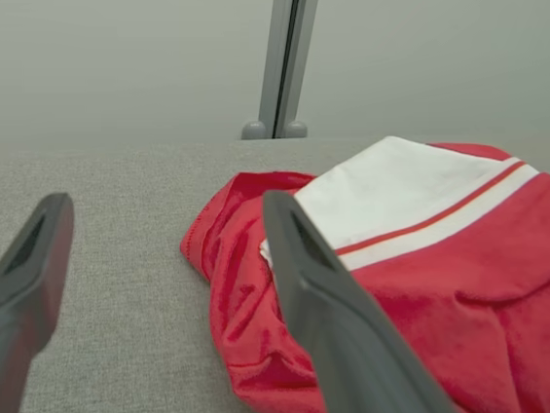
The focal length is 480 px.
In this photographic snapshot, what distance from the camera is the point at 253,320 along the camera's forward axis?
215mm

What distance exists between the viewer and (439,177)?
0.286 m

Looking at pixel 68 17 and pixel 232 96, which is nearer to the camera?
pixel 68 17

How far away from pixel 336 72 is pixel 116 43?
359 millimetres

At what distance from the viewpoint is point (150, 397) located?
0.220 meters

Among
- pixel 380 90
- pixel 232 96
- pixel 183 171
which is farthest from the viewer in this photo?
pixel 380 90

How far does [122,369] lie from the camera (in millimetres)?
229

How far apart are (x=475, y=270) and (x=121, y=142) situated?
62.9 cm

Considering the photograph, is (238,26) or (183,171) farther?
(238,26)

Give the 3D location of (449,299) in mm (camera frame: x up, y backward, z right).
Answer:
(-40, -229, 74)

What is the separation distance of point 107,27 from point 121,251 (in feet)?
1.580

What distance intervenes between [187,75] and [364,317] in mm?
707

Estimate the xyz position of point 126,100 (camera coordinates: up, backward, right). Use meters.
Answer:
(0.167, -0.725, -0.233)

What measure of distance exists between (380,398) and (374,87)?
32.24 inches

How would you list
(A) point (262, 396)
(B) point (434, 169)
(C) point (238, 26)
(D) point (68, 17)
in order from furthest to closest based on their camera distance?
(C) point (238, 26)
(D) point (68, 17)
(B) point (434, 169)
(A) point (262, 396)

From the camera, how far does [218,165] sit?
0.417m

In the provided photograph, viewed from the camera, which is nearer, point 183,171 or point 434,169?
point 434,169

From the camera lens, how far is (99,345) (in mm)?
237

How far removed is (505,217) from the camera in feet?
0.895

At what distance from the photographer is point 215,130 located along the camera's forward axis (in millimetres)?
803

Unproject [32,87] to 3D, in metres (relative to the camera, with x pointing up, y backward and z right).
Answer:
(0.181, -0.666, -0.365)

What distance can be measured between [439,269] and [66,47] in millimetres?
611

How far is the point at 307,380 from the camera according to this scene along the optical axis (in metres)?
0.207
